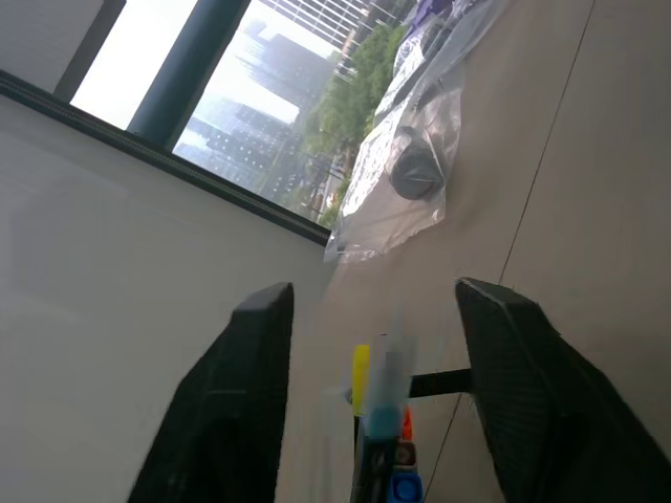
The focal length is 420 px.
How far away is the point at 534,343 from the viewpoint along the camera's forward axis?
0.071 metres

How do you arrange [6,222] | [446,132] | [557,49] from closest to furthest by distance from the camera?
[557,49], [446,132], [6,222]

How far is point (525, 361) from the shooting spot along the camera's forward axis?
6.9 cm

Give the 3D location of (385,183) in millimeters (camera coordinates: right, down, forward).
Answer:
(46, -67, 394)

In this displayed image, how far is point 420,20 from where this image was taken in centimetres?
49.1

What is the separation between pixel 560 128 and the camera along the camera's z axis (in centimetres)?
24.7

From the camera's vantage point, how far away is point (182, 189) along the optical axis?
0.639 m

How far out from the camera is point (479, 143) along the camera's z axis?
33.4cm

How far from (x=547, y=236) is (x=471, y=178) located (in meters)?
0.119

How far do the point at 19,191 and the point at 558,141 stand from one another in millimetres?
612

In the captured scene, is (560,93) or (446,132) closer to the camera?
(560,93)

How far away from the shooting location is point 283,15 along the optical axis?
1.031m

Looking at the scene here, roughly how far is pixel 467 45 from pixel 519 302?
1.262ft

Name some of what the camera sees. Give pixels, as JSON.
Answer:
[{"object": "blue pen cap", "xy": [404, 488]}]

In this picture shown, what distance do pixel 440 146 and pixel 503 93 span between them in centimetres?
7.0

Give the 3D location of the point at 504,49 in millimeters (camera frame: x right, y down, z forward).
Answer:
(153, -186, 372)

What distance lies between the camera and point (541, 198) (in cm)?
23.3

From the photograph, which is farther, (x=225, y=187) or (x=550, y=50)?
(x=225, y=187)
